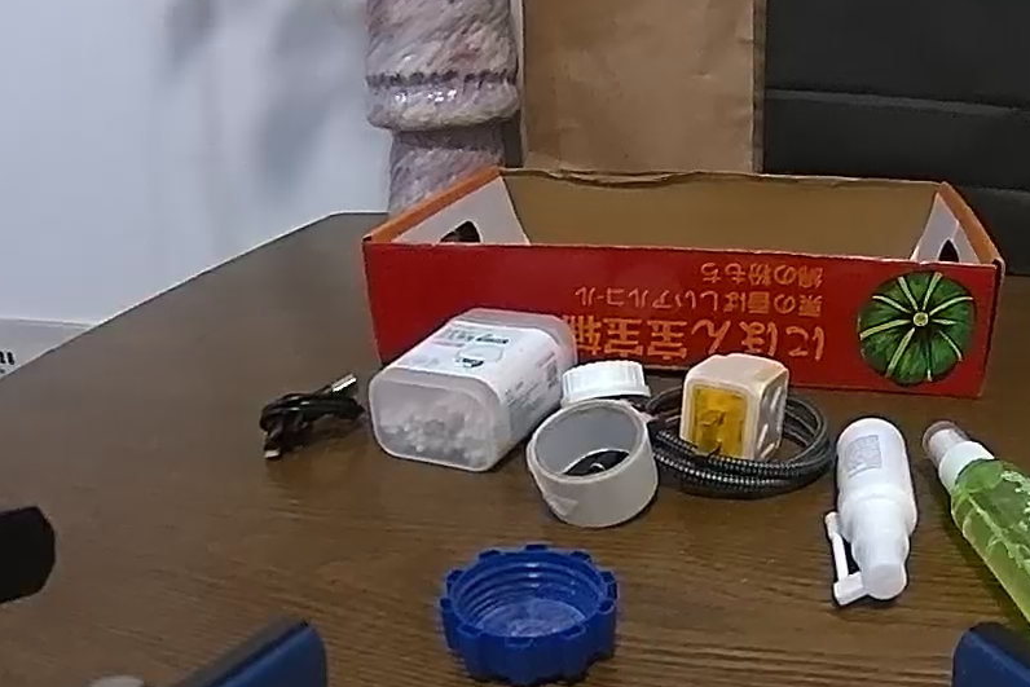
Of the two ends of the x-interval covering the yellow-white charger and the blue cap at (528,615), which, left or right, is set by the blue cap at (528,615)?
Left
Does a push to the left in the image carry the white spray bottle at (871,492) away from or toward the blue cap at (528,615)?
Toward
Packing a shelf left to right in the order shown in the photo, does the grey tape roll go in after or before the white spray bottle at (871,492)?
Before
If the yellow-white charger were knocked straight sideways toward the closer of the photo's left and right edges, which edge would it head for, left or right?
Right
